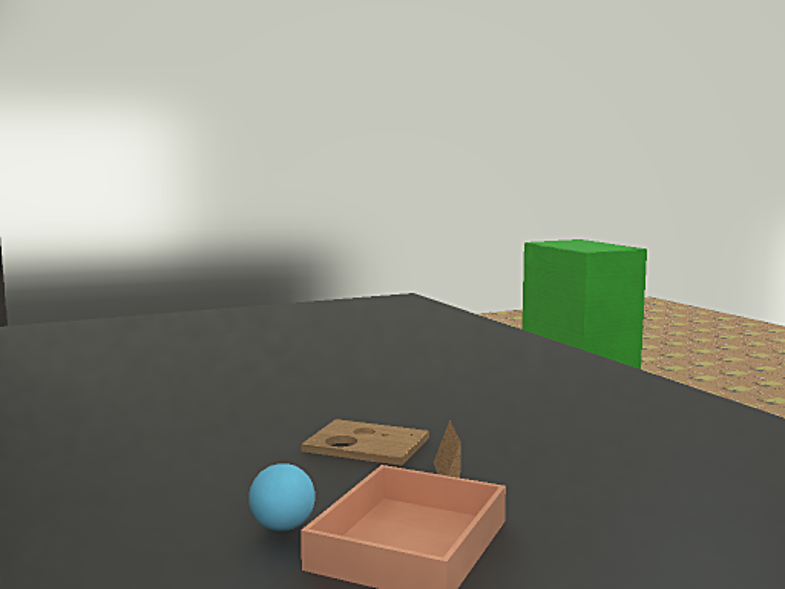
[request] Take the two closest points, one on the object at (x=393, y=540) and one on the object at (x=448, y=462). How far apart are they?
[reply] 5.4 cm
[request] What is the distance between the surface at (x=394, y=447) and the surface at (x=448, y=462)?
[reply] 10.8 cm
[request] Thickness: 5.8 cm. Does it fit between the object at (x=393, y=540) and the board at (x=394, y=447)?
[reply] yes
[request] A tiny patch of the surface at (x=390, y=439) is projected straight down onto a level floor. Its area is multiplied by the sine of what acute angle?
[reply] 90°
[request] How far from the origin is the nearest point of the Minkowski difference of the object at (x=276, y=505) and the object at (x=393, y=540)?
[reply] 2.8 cm
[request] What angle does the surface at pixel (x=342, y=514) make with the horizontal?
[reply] 89°
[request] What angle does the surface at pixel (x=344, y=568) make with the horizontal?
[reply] 90°
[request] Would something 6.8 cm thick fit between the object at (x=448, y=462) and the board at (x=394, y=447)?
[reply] no
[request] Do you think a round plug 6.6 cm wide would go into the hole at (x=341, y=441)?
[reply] no
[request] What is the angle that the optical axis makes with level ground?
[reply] 10°
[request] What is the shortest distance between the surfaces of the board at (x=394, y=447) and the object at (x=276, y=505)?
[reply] 16.9 cm
